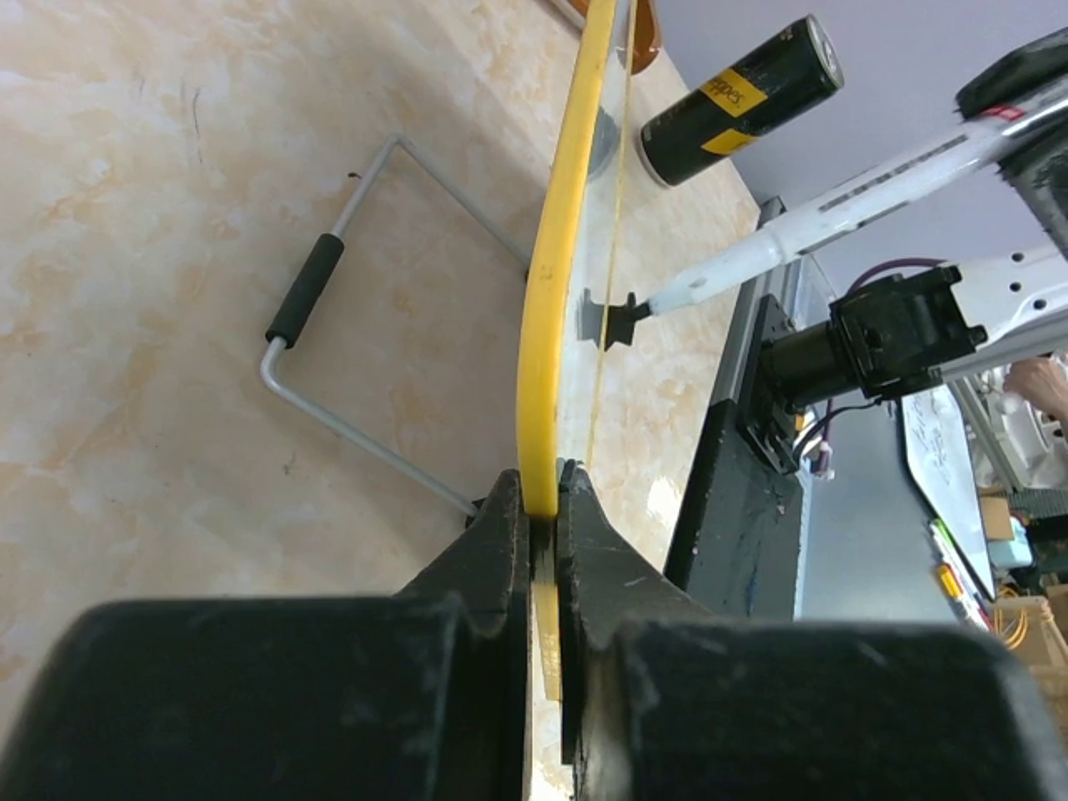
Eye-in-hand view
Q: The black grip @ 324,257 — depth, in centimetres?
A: The black grip @ 324,257 has a depth from the camera of 25.7cm.
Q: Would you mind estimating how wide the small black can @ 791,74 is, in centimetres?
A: To grasp the small black can @ 791,74, the gripper must open about 5.2cm.
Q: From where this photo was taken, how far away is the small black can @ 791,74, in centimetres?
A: Seen from the camera, the small black can @ 791,74 lies at a depth of 44.4cm.
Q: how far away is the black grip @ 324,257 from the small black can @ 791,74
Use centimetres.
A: Straight-line distance, the small black can @ 791,74 to the black grip @ 324,257: 36.0cm.
